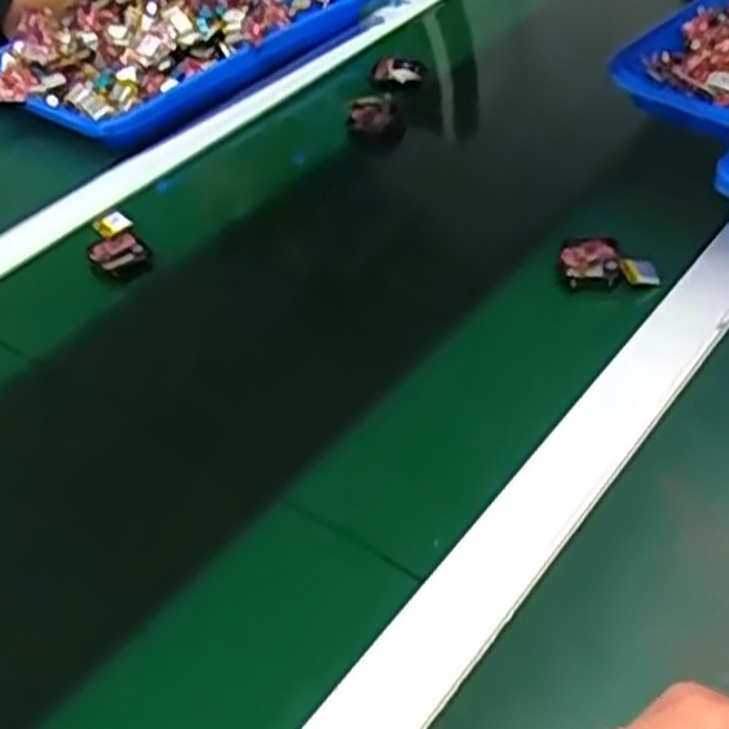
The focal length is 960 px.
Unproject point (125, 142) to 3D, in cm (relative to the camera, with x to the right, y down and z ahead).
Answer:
(-19.3, -18.0, 78.4)

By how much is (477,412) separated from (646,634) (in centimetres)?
15.4

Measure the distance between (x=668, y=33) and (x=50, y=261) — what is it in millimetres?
432

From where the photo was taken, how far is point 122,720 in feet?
1.359

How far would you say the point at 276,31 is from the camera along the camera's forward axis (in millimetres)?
851

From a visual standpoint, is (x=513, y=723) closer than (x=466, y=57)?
Yes

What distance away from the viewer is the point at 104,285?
65.1cm

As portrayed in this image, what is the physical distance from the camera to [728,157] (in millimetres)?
535

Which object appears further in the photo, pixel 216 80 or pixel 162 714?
pixel 216 80

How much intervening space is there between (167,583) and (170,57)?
1.544 ft

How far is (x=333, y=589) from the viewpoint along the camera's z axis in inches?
17.50

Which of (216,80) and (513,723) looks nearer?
(513,723)

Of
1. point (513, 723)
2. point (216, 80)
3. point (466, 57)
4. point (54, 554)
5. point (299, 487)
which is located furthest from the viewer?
point (466, 57)

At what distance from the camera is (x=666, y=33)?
590 mm

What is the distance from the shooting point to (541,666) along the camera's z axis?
38.9cm

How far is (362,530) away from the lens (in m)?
0.460

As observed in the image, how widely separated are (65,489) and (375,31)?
530 mm

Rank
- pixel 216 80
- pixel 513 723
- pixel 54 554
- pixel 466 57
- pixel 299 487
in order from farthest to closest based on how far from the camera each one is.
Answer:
1. pixel 466 57
2. pixel 216 80
3. pixel 54 554
4. pixel 299 487
5. pixel 513 723

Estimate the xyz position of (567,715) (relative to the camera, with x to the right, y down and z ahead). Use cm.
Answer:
(8.1, 14.0, 38.0)

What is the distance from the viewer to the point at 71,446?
628 mm

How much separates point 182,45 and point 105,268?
29.1 cm

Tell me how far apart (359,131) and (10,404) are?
1.108 ft

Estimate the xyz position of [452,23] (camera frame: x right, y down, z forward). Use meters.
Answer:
(0.209, -0.807, 2.264)
